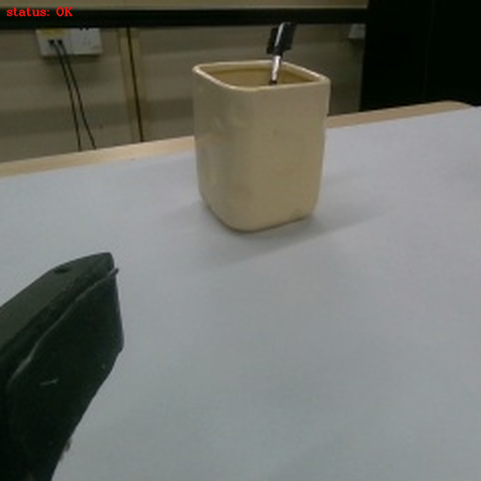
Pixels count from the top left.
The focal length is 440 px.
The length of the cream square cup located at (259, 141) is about 13.6cm.
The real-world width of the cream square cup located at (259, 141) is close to 9.3cm.
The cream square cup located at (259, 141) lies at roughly 28.7cm from the camera.
